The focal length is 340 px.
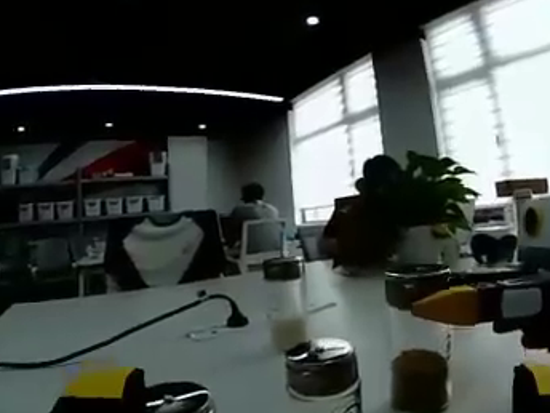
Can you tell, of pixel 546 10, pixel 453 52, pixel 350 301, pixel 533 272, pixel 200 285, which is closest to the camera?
pixel 533 272

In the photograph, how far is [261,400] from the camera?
0.285 m

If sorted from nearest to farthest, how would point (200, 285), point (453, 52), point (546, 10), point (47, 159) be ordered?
point (200, 285) → point (546, 10) → point (453, 52) → point (47, 159)

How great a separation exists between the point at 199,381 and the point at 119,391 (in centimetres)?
29.0

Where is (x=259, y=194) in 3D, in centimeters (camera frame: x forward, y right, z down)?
(299.2, -13.6, -10.7)

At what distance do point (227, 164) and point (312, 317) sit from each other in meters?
5.183

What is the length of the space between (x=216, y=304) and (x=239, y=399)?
452mm

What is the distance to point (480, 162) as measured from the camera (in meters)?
2.258

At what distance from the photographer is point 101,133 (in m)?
4.797

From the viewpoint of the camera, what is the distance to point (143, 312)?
704 mm

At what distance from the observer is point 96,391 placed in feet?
0.265

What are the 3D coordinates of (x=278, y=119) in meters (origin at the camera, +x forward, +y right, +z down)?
(4.832, 0.035, -1.277)

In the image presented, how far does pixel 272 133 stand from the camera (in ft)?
16.357

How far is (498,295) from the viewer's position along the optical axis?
191 mm

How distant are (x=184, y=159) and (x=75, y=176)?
1.787m

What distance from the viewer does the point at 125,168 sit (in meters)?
4.851

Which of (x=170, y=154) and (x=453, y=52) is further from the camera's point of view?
(x=170, y=154)

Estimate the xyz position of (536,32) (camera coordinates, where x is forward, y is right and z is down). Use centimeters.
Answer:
(168.7, 186.1, -136.2)

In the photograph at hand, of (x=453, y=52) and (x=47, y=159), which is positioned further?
(x=47, y=159)

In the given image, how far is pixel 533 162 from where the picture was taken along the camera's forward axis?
1863mm

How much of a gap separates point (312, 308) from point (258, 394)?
0.351m

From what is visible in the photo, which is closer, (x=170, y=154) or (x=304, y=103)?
(x=304, y=103)

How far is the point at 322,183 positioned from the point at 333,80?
1267mm
